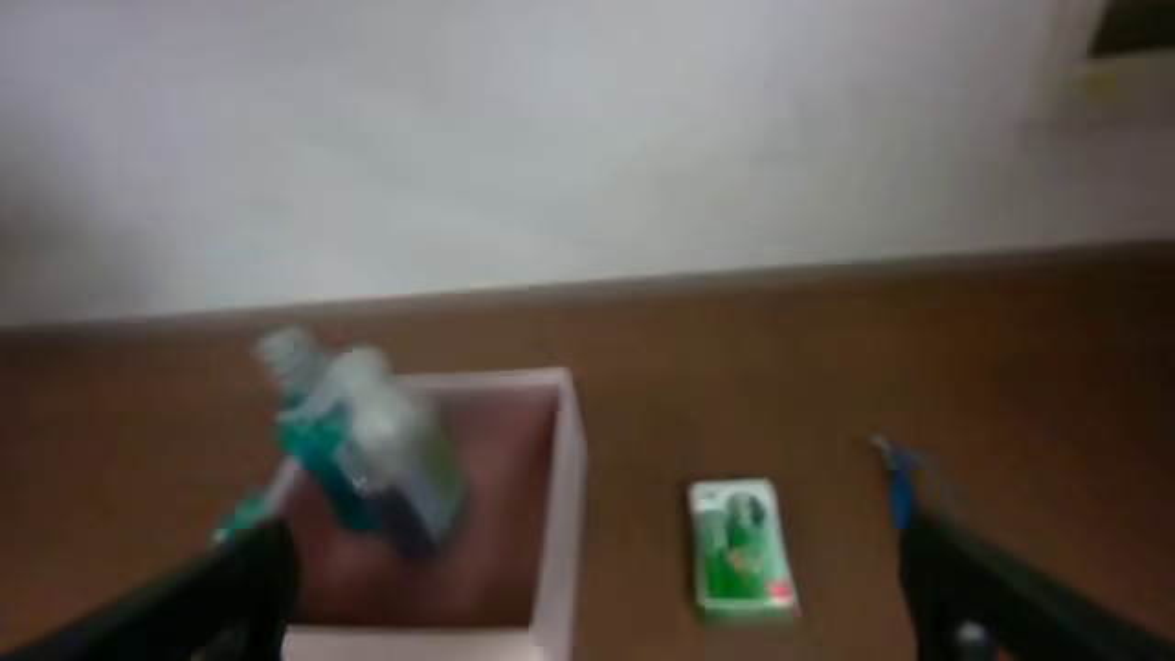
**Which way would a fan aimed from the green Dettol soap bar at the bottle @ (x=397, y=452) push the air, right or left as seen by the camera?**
left

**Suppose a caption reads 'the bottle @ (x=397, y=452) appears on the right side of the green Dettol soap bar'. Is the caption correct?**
no

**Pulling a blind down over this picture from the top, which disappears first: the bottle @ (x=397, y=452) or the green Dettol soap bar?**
the bottle

